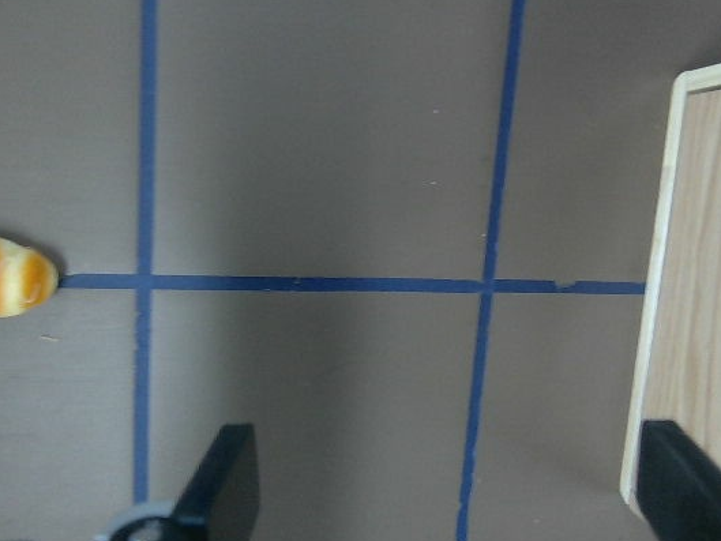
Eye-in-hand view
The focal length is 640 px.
Distance of point x=385, y=391 from the lens in inches? Return JSON. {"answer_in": 17.7}
Quick one: depth of point x=315, y=506 in inches? Return JSON. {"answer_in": 17.9}
What's the spatial distance between point x=385, y=391 and point x=59, y=326 in inches? Return JSON. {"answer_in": 8.5}
So which is further, point x=548, y=513 or point x=515, y=8? Return JSON. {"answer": "point x=548, y=513"}
Would you say point x=59, y=326 sits under 30in away from the camera? Return JSON. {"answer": true}
